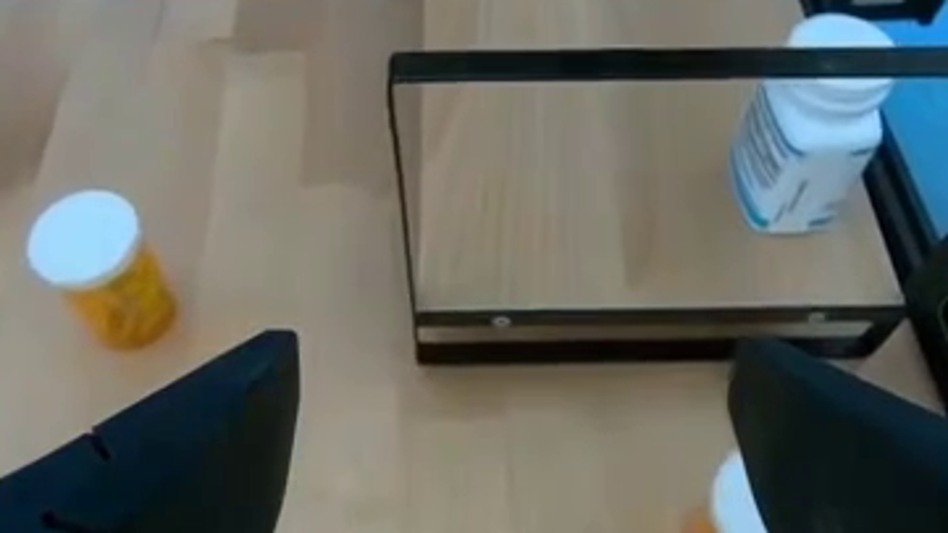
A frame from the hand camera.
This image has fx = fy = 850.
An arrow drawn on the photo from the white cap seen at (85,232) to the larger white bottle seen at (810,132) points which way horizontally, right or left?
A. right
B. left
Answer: A
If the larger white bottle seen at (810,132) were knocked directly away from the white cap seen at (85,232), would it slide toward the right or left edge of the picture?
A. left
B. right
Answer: B
